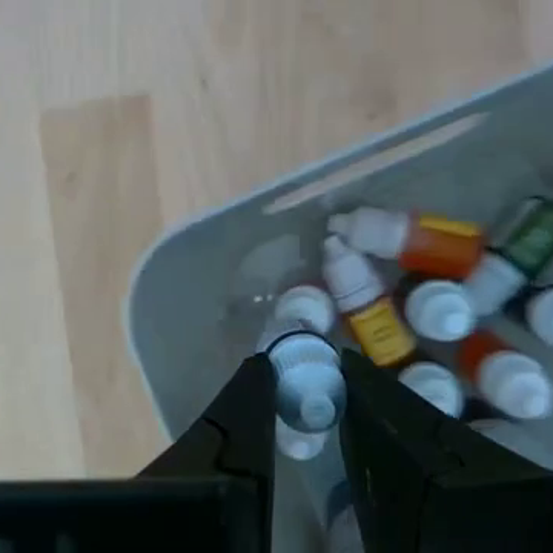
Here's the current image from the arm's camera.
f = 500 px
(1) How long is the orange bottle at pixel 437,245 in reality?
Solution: 0.047 meters
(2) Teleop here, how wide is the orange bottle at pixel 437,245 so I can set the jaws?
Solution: 0.015 meters
